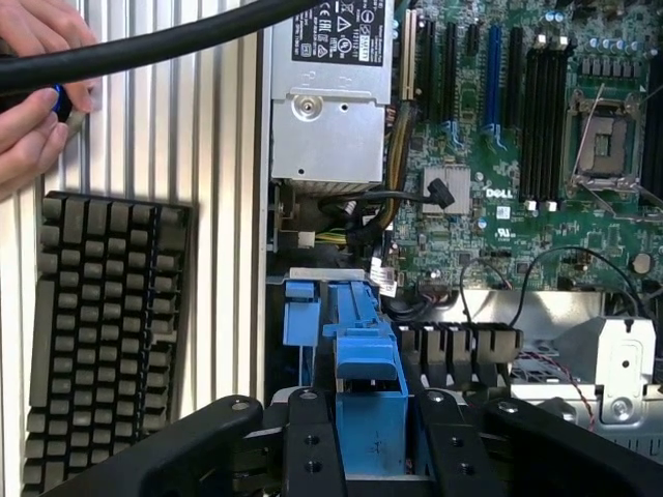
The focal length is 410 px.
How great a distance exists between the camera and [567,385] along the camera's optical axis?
1.057 ft

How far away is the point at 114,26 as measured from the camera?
1.219 ft

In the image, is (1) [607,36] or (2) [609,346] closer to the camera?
(2) [609,346]

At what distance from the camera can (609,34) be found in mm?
387

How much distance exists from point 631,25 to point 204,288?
482 millimetres

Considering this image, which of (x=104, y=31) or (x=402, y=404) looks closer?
(x=402, y=404)

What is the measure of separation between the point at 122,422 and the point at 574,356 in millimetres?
403

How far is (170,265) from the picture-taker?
35.7 centimetres

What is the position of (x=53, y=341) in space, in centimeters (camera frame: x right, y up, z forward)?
(-24.7, -7.9, 35.9)

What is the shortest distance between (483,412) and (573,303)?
0.38m

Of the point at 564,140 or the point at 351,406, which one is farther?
the point at 564,140

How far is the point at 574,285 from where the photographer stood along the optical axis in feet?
1.30

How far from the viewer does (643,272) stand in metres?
0.40

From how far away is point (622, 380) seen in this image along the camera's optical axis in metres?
0.33

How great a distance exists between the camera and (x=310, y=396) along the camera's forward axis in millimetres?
107

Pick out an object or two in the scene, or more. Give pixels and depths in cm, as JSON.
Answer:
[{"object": "dark keyboard", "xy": [104, 343], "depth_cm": 36.3}]

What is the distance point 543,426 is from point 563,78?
393 mm

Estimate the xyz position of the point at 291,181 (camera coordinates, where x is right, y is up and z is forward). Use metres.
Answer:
(-0.023, 0.042, 0.239)
